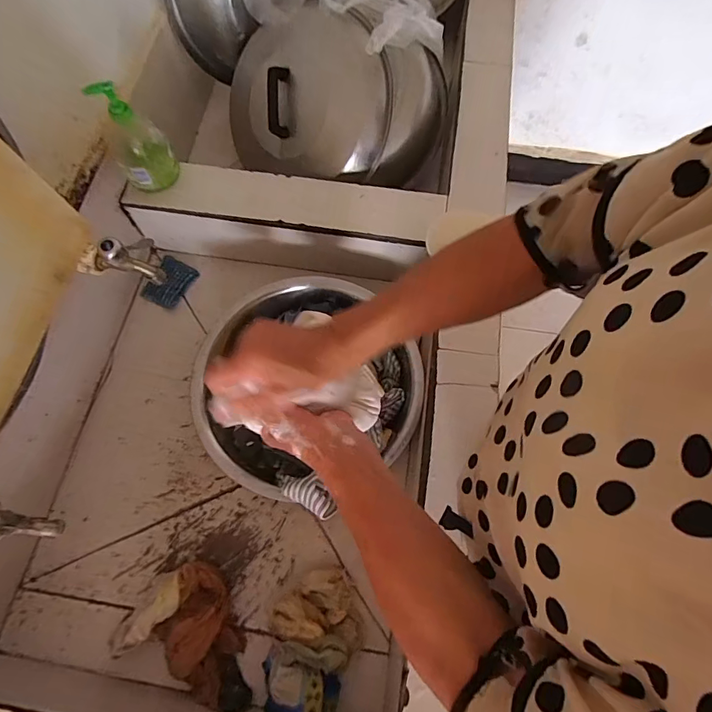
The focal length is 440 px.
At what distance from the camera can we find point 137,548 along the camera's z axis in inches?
26.19

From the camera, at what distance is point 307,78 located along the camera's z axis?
746 millimetres

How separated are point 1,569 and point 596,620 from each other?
0.792 m

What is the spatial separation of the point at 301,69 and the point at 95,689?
959 millimetres

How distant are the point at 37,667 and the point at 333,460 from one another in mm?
562

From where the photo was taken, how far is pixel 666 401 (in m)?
0.184

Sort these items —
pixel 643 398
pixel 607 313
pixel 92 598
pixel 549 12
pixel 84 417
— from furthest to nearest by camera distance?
pixel 549 12
pixel 84 417
pixel 92 598
pixel 607 313
pixel 643 398

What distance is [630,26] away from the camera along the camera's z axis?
1.173m

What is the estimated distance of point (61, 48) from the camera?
0.602m

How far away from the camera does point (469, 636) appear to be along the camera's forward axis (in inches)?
11.34

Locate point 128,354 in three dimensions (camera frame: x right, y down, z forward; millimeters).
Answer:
(-407, -2, 778)

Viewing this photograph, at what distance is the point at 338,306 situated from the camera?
2.361 ft

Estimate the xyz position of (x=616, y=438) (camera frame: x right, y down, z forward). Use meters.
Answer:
(0.120, 0.038, 0.200)

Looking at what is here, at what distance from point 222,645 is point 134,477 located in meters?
0.284

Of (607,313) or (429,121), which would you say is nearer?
(607,313)

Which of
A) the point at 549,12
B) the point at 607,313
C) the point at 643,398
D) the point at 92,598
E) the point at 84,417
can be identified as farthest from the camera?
the point at 549,12

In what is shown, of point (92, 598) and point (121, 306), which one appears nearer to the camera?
point (92, 598)

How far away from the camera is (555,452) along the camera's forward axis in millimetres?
223

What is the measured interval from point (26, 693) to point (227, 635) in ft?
0.757

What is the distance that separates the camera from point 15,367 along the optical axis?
1.668 ft

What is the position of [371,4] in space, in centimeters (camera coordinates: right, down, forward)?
(2.5, -57.5, 71.2)

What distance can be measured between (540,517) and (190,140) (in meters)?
1.037

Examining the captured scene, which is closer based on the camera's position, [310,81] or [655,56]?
[310,81]
